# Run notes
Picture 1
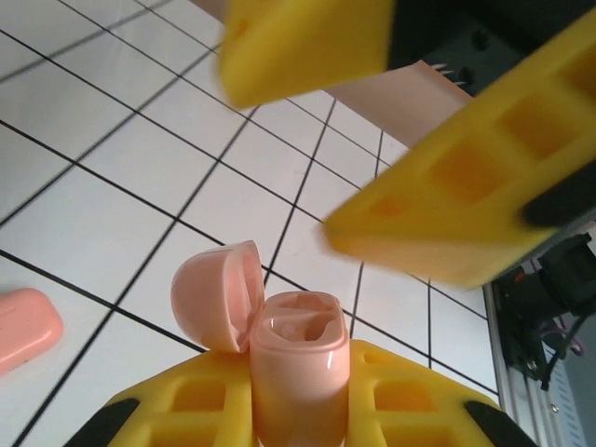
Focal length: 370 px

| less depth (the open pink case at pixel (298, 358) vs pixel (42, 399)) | open pink case at pixel (298, 358) |
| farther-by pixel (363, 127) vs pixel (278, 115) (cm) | 10.5 |
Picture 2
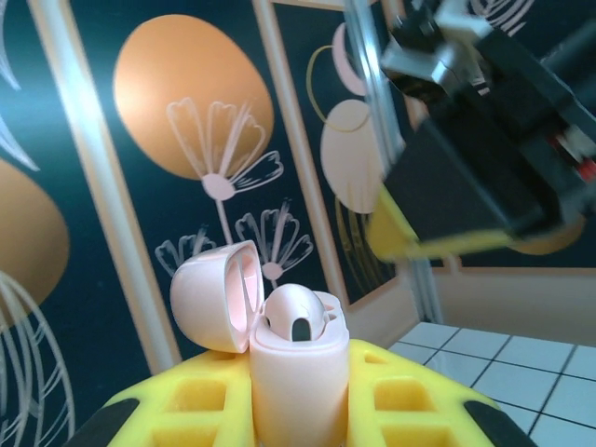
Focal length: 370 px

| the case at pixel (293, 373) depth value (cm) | 6.5 |
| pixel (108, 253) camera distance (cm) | 48.2 |
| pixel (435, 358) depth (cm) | 68.2 |
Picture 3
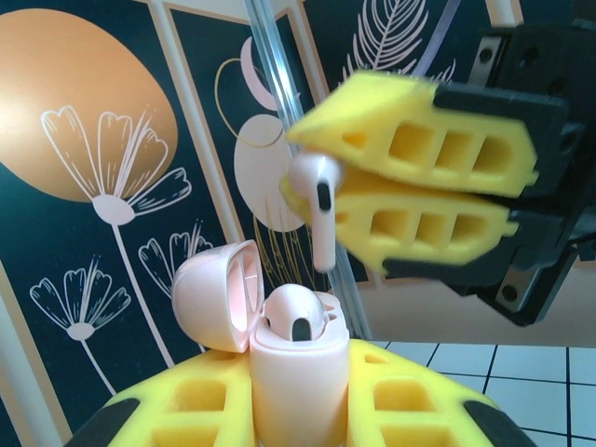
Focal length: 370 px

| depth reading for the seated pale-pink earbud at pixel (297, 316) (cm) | 6.9 |
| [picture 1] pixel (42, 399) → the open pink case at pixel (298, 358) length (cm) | 23.5 |
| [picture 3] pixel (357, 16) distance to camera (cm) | 69.2 |
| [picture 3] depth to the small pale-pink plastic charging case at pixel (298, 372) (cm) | 6.4 |
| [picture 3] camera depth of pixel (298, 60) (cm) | 78.8 |
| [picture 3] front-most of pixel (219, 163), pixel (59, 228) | pixel (59, 228) |
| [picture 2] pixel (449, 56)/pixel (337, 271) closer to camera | pixel (449, 56) |
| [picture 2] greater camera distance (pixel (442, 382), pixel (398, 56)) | pixel (398, 56) |
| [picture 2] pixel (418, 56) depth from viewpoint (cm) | 18.9 |
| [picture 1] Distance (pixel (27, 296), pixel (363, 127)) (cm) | 52.9 |
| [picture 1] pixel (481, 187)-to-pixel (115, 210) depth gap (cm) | 25.4 |
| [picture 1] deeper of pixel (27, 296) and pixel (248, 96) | pixel (27, 296) |
